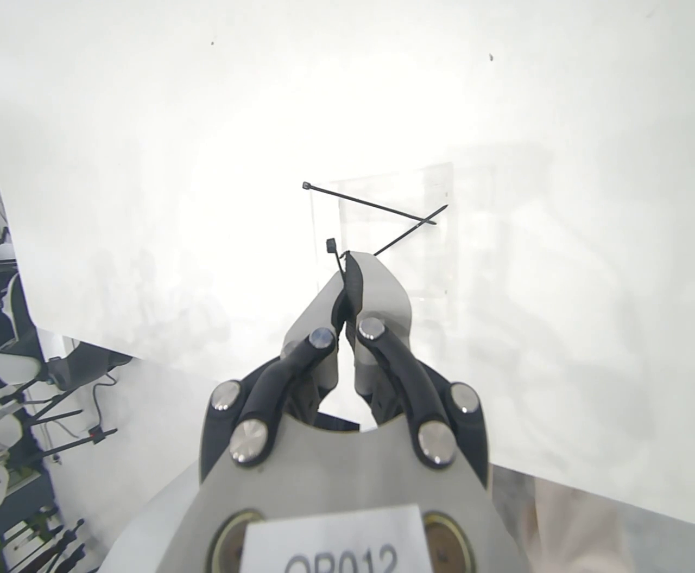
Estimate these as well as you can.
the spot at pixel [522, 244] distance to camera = 16.2 cm.
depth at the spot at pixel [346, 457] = 6.6 cm.
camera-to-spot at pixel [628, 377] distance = 15.1 cm.
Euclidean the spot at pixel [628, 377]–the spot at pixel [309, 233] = 24.3 cm.
